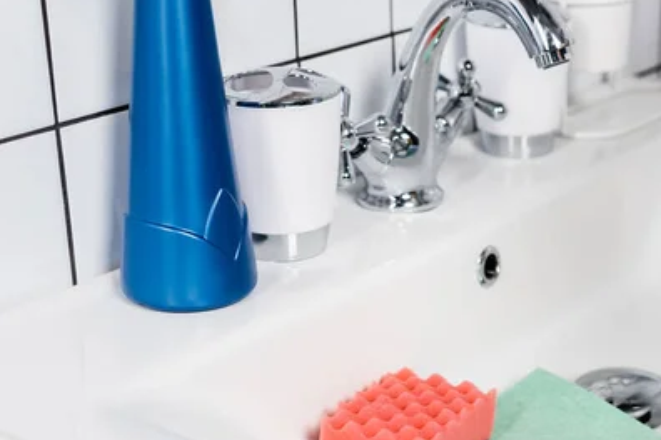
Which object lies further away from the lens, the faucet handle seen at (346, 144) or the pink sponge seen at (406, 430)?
the faucet handle
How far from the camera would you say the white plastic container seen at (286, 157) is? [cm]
107.1 cm
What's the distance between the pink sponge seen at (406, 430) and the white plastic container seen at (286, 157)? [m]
0.170 m
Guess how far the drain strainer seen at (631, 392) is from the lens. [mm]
1189 mm
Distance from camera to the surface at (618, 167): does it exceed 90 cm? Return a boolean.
true
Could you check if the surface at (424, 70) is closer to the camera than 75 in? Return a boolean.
true
